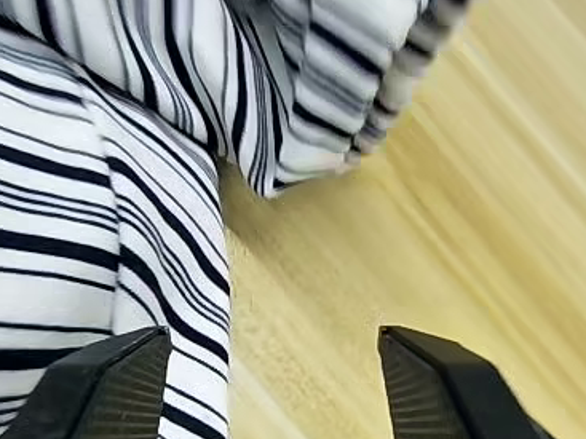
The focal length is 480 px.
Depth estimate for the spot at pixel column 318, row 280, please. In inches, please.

Roughly 6.0 in from the viewpoint.

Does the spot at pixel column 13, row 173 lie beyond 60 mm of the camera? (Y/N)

Y

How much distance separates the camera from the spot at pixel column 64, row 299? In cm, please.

11.2 cm, roughly.

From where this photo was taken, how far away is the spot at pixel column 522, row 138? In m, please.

Somewhere near 0.247 m.

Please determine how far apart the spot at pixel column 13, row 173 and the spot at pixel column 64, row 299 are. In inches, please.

Looks like 1.4 in.

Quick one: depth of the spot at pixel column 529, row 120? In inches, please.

Maybe 10.1 in.

